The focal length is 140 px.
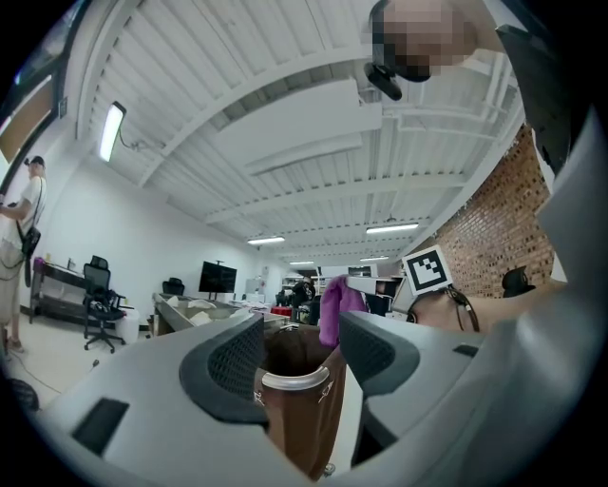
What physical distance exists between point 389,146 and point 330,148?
0.97 m

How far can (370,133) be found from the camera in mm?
1464

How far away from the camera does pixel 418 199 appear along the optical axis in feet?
8.49

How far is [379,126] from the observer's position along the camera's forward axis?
3.516ft

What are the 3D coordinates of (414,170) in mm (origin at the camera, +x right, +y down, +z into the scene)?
(1865, -1224, 1929)

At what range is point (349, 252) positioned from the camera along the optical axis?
16.229ft

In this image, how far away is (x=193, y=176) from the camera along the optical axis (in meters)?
2.06

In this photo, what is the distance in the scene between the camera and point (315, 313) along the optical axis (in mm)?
2457

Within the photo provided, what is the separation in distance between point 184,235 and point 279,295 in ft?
12.35

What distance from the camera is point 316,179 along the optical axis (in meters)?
2.38

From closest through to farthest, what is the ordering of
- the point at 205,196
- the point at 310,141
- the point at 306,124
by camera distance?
the point at 306,124
the point at 310,141
the point at 205,196

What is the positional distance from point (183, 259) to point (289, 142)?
3572mm

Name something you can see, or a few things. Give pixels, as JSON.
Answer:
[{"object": "rail", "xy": [295, 380]}, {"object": "cloth", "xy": [332, 305]}]

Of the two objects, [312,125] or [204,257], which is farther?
[204,257]

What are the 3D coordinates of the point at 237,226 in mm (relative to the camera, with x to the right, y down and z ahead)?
(-1974, -474, 4009)

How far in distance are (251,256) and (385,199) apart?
4.67m

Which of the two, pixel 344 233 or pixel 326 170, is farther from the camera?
pixel 344 233

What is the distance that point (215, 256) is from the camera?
149.96 inches
